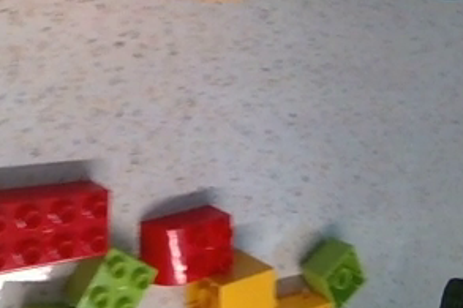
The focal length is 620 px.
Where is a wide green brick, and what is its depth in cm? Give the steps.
Location: (332, 270)
Edge pixels: (313, 249), (358, 290)
Apparent size = √((358 − 313)² + (290 − 249)²) = 61 px
True size ≈ 4.0 cm
Depth = focal length × true size / apparent size = 620 × 4.0 / 61 = 40.7 cm
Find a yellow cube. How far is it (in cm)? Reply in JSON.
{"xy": [231, 302], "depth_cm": 32.3}
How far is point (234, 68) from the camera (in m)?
0.344
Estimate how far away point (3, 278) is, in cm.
28.1
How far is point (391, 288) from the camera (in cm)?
45.9
